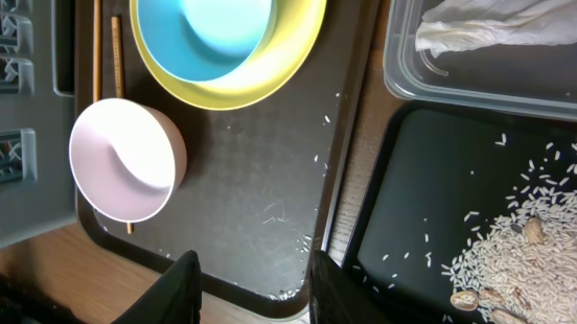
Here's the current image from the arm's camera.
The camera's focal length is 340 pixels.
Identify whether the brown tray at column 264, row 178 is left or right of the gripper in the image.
Right.

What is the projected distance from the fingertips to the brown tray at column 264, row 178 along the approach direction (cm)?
21.0 cm.

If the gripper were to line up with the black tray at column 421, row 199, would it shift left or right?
Right.

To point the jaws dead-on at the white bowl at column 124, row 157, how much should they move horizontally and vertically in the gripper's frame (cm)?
13.9 cm left and 8.4 cm down.

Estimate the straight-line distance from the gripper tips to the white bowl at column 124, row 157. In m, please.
0.308 m.

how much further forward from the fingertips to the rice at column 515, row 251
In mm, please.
125 mm.

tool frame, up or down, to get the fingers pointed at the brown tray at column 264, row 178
Down.

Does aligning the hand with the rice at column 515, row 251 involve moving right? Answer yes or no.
Yes.

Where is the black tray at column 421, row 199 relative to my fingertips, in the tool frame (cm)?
13.5 cm right, 7.2 cm down and 15.9 cm forward.

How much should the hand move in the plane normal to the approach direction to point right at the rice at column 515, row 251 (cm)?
19.4 cm right and 9.6 cm down.

